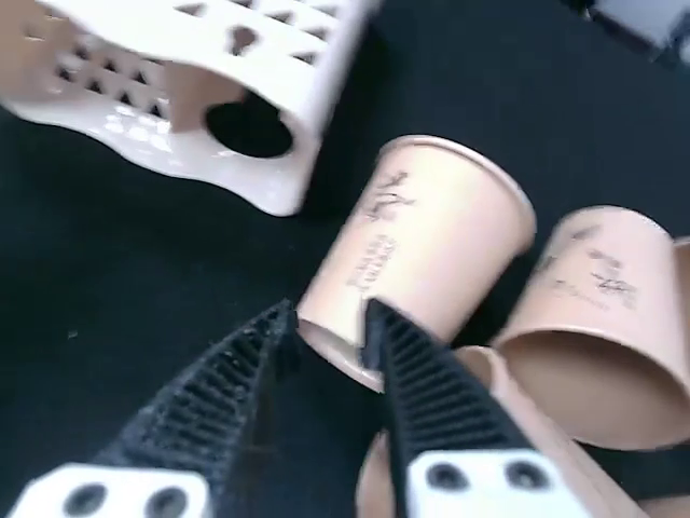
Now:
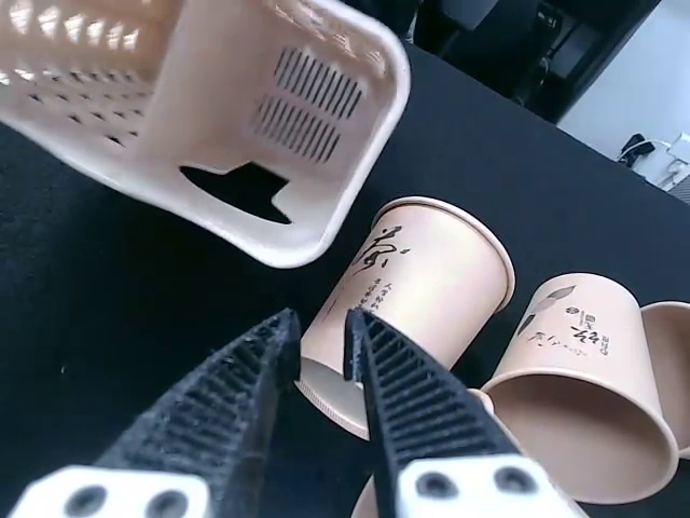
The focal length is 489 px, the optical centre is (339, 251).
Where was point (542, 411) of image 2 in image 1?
[560, 357]
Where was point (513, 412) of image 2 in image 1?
[529, 359]
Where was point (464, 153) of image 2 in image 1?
[485, 75]
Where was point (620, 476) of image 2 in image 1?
[638, 425]
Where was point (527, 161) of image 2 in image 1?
[557, 80]
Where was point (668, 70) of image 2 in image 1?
out of view
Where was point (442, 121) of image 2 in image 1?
[462, 38]
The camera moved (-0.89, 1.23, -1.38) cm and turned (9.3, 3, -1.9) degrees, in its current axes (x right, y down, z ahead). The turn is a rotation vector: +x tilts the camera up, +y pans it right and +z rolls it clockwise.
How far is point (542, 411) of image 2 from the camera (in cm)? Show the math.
Match in image 1: (560, 357)
Lens distortion: small
Corrected for the turn = (560, 357) rotated by (-9.3, -3, 1.9) degrees = (535, 448)
Parallax in y = 448 - 411 = 37 px
Pixels from centre = 448 - 251 = 197 px
Depth = (focal length × move down - pixels from centre × move ahead) / parallax = (489 × 1.23 - 197 × (-1.38)) / 37 = (601.47 - (-271.86)) / 37 = 873.33 / 37 = 23.6 cm
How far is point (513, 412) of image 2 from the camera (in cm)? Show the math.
Match in image 1: (529, 359)
Lens distortion: small
Corrected for the turn = (529, 359) rotated by (-9.3, -3, 1.9) degrees = (504, 449)
Parallax in y = 449 - 412 = 37 px
Pixels from centre = 449 - 251 = 198 px
Depth = (focal length × move down - pixels from centre × move ahead) / parallax = (489 × 1.23 - 198 × (-1.38)) / 37 = (601.47 - (-273.24)) / 37 = 874.71 / 37 = 23.6 cm
